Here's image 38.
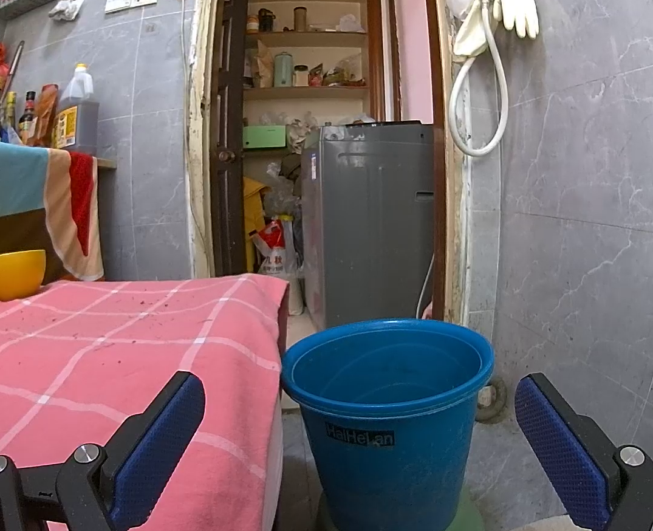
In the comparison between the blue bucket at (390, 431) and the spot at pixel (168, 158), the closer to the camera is the blue bucket at (390, 431).
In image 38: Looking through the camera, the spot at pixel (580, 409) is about 633mm away.
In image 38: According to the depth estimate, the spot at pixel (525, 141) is 819mm from the camera.
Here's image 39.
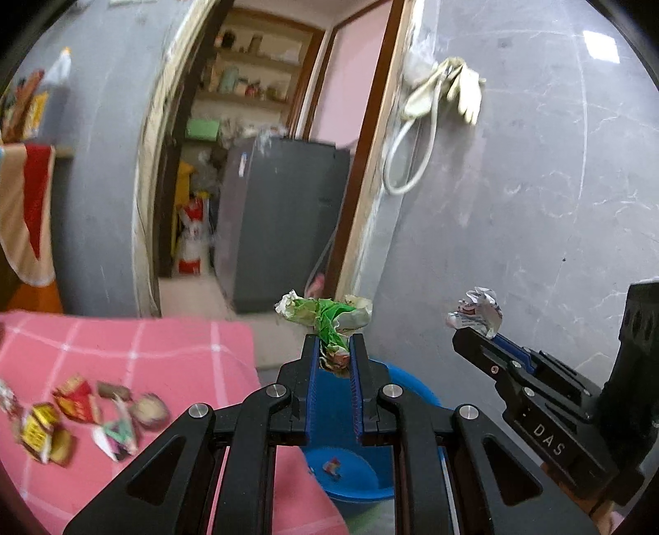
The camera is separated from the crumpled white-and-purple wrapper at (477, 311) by 151mm.
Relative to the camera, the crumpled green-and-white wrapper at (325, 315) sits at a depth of 126mm.
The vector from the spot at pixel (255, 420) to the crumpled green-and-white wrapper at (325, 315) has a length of 68mm.
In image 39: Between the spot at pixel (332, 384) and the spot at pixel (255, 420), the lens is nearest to the spot at pixel (255, 420).
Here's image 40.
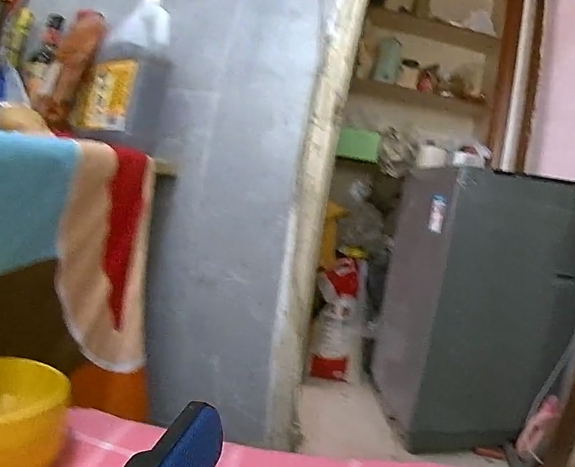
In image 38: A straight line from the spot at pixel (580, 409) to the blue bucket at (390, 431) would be 587mm long.
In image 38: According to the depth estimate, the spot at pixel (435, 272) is 1139mm from the camera.
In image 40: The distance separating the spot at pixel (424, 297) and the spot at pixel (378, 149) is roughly 840mm.
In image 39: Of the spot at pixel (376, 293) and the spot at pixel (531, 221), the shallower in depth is the spot at pixel (531, 221).
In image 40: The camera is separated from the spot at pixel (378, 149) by 1812mm.
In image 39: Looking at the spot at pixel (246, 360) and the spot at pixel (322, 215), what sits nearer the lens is the spot at pixel (246, 360).
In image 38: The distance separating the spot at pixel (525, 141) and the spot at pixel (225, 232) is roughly 1354mm.
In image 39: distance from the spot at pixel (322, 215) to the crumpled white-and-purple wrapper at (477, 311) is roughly 1106mm
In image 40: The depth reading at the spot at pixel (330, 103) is 701mm.
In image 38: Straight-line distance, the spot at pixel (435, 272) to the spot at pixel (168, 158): 852mm.
